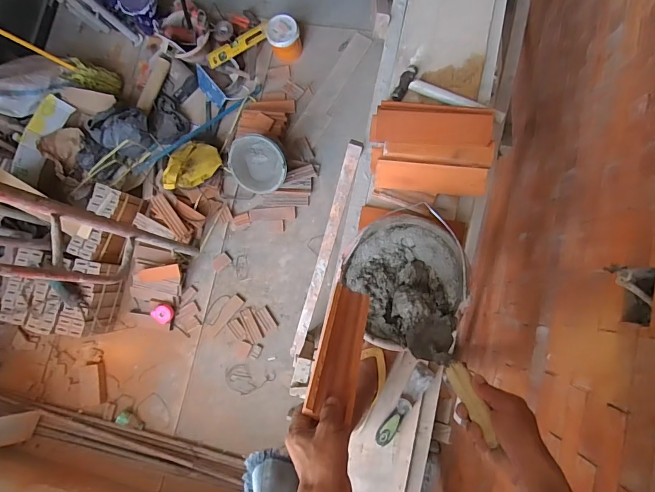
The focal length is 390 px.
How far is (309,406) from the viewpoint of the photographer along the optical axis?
0.482 m

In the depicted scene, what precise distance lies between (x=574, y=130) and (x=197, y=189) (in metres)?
1.551

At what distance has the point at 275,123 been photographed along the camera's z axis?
1896 mm

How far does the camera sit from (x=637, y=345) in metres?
0.640

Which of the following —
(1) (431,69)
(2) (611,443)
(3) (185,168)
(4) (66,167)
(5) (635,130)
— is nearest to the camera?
(2) (611,443)

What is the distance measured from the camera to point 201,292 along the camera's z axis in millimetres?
1938

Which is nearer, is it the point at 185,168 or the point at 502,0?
the point at 502,0

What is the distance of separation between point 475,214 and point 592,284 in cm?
59.3

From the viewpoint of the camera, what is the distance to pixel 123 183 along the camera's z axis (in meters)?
2.025

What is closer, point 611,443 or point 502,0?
point 611,443

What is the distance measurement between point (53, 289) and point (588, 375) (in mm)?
1994

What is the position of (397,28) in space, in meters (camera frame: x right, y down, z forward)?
(0.173, -0.535, 0.964)

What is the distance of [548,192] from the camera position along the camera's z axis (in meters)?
1.110

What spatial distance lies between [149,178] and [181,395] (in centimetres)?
109.0

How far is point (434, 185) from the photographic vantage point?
847mm

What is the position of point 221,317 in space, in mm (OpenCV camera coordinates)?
(-519, 347, 1905)

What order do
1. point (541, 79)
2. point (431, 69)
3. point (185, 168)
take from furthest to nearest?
point (185, 168) > point (541, 79) > point (431, 69)

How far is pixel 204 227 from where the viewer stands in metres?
1.940

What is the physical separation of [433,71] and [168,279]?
4.766 feet

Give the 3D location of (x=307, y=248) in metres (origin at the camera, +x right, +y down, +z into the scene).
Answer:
(-0.096, 0.013, 1.913)

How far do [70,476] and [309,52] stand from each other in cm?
234.6

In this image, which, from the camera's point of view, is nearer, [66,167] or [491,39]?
[491,39]

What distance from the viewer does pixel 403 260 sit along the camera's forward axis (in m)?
0.740
